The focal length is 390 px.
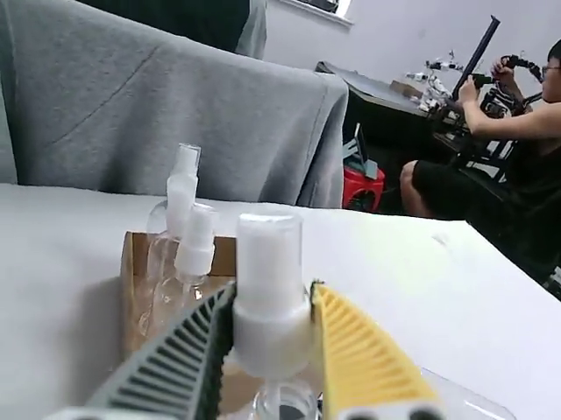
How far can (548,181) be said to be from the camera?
1360mm

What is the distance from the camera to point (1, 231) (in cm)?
38.8

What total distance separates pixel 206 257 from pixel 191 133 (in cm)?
28.0

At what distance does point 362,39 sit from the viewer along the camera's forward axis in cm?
247.8

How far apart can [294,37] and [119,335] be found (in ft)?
7.622

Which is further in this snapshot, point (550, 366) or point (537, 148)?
point (537, 148)

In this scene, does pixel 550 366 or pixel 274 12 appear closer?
pixel 550 366

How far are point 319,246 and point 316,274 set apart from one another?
0.213 feet

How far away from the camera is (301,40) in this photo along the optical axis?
7.757 ft

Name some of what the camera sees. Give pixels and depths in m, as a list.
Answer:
- grey cloth (176, 97): 0.463 m

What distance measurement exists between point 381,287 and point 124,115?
36.9 centimetres

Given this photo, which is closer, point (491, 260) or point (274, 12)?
point (491, 260)

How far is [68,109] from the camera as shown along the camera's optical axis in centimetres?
44.7

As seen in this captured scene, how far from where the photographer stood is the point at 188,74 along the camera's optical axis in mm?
454

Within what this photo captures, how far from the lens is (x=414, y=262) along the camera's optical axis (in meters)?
0.564

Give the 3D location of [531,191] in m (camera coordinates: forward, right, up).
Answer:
(1.406, 0.885, 0.073)

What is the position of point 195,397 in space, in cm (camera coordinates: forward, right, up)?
(7.8, -1.7, -3.7)

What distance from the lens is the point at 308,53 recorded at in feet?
7.896
